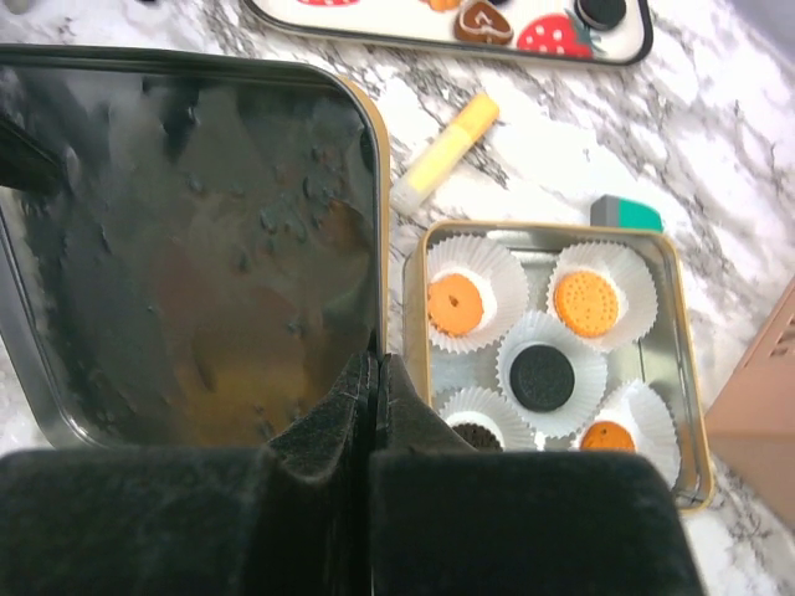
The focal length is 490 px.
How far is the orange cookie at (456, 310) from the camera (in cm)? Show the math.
Actual size ≈ 3.9 cm
Opposite edges: (442, 280), (466, 331)
Size in the image = √((466 − 442)² + (331 − 280)²) = 56 px
Distance from the camera = focal length × actual size ÷ size in the image = 490 × 3.9 ÷ 56 = 34.1 cm
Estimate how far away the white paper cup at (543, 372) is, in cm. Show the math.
Actual size ≈ 7.7 cm
Opposite edges: (503, 340), (594, 413)
Size in the image = √((594 − 503)² + (413 − 340)²) = 117 px
Distance from the camera = focal length × actual size ÷ size in the image = 490 × 7.7 ÷ 117 = 32.2 cm
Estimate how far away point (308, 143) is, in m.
0.140
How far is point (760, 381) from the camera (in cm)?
35.4
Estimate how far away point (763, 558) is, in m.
0.356
